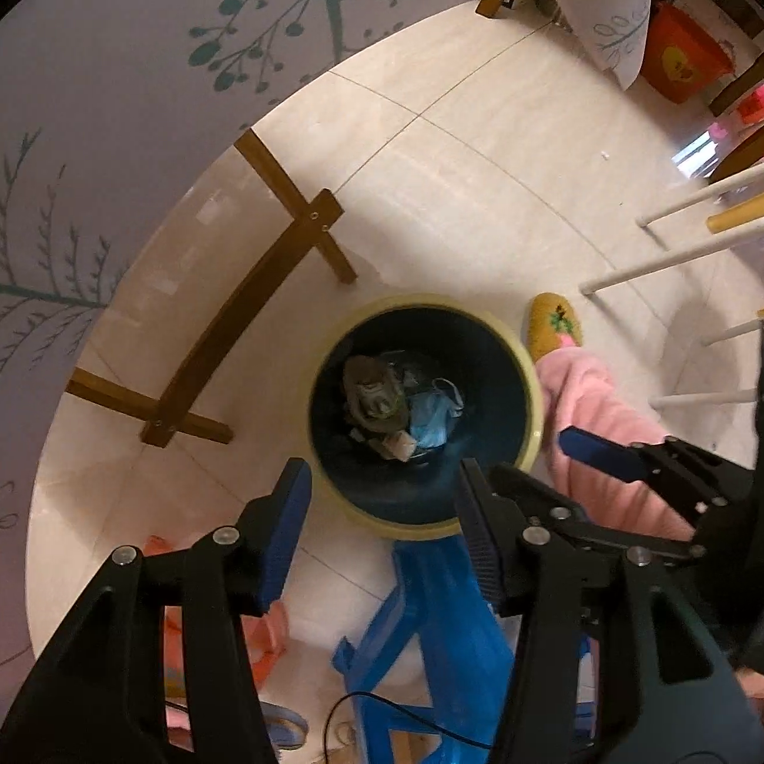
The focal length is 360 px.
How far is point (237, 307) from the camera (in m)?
0.445
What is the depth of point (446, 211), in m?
0.629
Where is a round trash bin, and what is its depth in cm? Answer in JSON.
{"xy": [401, 499], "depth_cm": 43.7}
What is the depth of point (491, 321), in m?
0.346
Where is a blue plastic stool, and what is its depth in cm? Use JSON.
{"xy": [434, 600], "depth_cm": 41.0}
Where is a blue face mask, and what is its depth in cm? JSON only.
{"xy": [434, 409], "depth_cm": 56.7}
